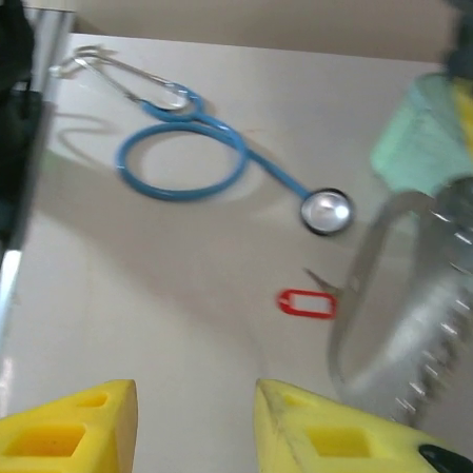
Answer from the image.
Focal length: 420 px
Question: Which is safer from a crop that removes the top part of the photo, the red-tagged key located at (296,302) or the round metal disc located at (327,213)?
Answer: the red-tagged key

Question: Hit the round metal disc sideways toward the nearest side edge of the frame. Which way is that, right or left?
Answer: right

